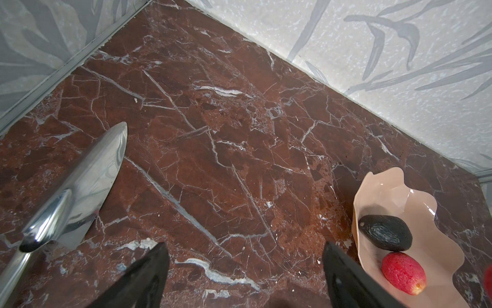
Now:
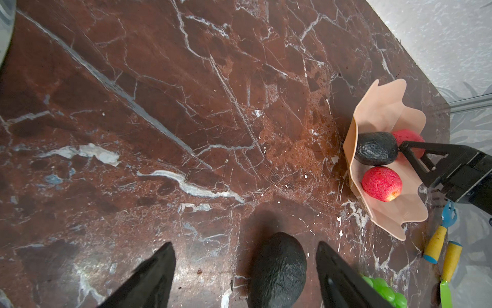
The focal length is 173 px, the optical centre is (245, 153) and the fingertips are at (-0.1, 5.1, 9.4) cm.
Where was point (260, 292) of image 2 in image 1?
out of view
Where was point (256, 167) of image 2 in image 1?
[269, 253]
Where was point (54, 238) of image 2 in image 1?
out of view
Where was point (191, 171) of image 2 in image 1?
[215, 258]
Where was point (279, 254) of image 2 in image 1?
out of view
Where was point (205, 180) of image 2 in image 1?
[226, 267]
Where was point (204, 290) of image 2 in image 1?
out of view
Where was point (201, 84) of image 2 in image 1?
[225, 186]
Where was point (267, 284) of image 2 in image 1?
out of view
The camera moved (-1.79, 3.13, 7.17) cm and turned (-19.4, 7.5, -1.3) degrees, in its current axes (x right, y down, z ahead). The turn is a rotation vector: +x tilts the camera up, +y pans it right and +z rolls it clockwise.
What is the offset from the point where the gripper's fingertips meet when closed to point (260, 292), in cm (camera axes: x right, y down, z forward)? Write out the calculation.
Match in image 1: out of view, so can't triangulate
Estimated depth ≈ 18.9 cm
Right of the camera ≈ 1.7 cm
Down from the camera ≈ 14.3 cm
Offset = (right, down, depth) - fingertips = (1.7, 14.3, 18.9) - (-0.1, 5.1, 9.4) = (1.8, 9.2, 9.5) cm
Would the fingertips close on that exact spot? no
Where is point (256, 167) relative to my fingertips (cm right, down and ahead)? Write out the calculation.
Match in image 1: (269, 253)
Lens distortion: small, but non-square pixels can throw off triangulation
Estimated depth ≈ 23.9 cm
Right of the camera = (x - centre x) × depth / focal length = (256 - 245) × 23.9 / 173 = 1.5 cm
Down from the camera = (y - centre y) × depth / focal length = (167 - 153) × 23.9 / 173 = 1.9 cm
Offset = (right, down, depth) - fingertips = (1.5, 1.9, 23.9) - (-0.1, 5.1, 9.4) = (1.6, -3.2, 14.5) cm
Would the fingertips close on that exact spot? no
